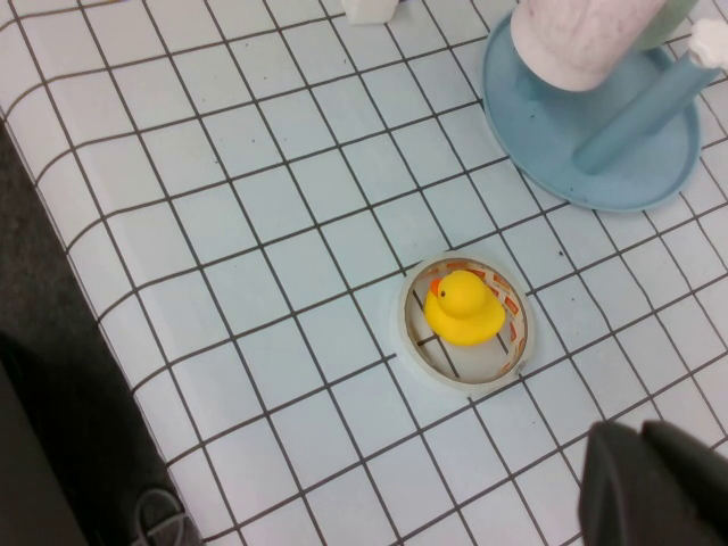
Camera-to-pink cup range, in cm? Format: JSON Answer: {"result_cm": 42.3}
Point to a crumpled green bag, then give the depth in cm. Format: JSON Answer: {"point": null, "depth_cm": null}
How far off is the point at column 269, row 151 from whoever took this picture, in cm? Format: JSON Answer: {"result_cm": 45.3}
